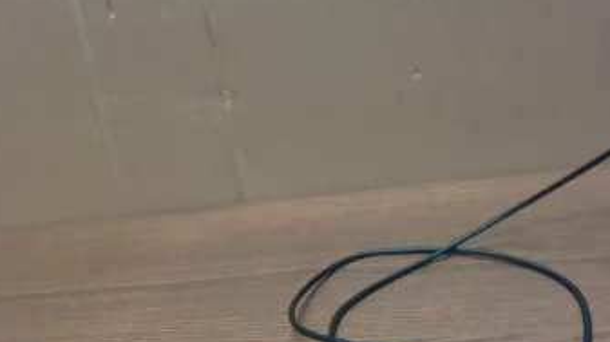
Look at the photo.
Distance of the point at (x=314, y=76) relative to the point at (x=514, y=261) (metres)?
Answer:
0.260 metres
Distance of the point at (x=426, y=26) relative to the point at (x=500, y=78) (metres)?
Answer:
0.085 metres
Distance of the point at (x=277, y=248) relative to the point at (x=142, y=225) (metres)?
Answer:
0.187 metres
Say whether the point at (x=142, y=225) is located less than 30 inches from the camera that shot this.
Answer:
yep
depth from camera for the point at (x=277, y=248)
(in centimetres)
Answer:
53.8 centimetres
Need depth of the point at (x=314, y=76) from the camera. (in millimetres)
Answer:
595 millimetres
